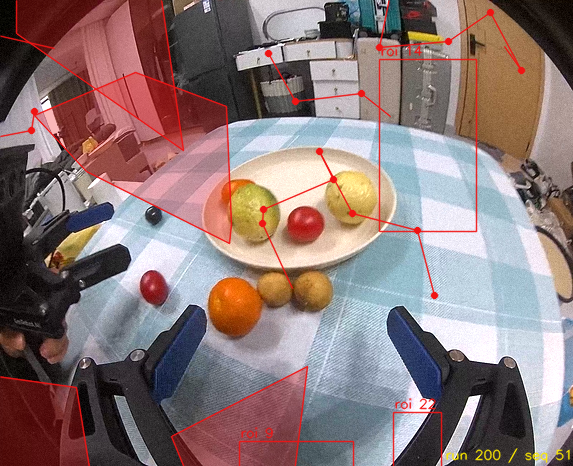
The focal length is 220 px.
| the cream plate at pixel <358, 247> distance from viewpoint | 163 millimeters |
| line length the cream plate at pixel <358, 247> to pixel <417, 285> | 64 millimeters |
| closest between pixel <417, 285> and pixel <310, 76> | Pixel <417, 285> |
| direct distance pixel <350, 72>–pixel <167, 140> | 2536 millimeters |
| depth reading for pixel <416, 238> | 198 millimeters |
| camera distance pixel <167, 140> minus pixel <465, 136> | 909 millimeters |
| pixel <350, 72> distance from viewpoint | 1265 millimeters |
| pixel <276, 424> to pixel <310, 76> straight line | 2136 millimeters |
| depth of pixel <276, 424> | 111 millimeters |
